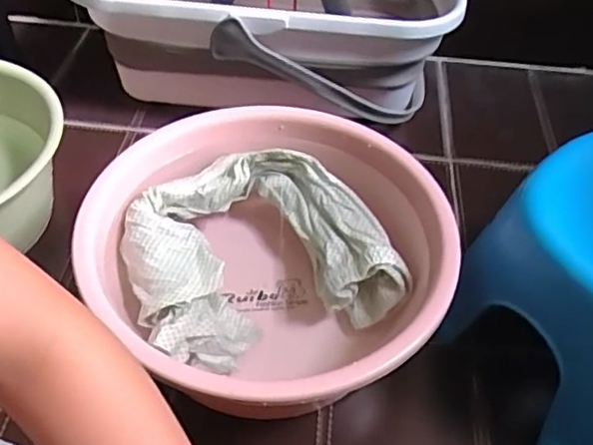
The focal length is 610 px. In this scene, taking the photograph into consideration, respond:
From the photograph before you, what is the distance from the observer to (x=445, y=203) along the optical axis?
0.597 metres

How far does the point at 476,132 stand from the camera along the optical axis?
3.161 feet

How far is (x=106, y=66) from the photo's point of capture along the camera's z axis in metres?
1.054

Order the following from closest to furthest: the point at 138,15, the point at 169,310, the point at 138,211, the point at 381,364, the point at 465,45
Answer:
the point at 381,364 → the point at 169,310 → the point at 138,211 → the point at 138,15 → the point at 465,45

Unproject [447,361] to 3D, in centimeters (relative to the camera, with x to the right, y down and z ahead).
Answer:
(16.4, 15.1, 65.7)

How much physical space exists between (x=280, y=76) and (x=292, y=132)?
0.156 m

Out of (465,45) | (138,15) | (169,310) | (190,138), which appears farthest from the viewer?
(465,45)

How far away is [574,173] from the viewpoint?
54.9 cm

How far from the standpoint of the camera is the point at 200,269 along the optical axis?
56.0 centimetres

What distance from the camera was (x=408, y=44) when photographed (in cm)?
76.0

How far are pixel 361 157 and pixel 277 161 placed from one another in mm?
94

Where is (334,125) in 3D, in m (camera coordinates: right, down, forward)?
(0.043, -0.108, 0.671)

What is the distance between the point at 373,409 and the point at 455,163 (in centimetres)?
36.4

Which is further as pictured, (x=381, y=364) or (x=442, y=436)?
(x=442, y=436)

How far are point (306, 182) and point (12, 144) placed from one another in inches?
15.90

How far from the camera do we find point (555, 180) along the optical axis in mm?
544

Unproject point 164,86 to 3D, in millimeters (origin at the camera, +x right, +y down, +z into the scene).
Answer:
(-194, -200, 888)

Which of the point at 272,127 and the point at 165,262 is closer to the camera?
the point at 165,262

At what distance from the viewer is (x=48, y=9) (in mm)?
1046

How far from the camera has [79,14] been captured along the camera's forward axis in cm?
104.4

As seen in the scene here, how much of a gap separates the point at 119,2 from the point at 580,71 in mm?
754

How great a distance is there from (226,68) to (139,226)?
0.337 metres

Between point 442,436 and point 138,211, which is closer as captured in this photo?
point 138,211
